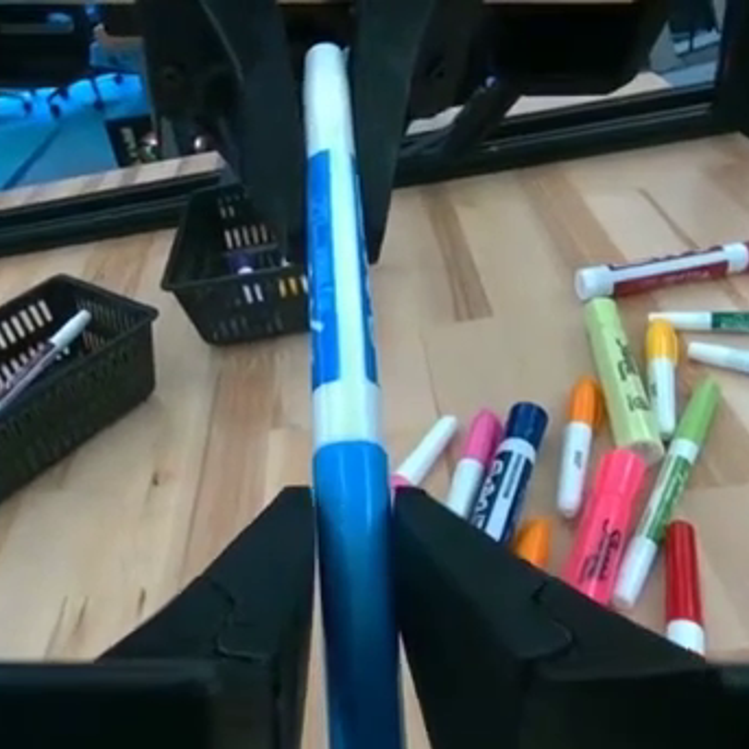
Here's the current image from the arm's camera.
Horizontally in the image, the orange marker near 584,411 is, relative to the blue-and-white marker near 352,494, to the right.
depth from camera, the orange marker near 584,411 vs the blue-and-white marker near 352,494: farther
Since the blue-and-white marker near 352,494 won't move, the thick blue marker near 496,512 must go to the left in the image to meet it.
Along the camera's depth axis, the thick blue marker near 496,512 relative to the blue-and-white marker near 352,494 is farther.
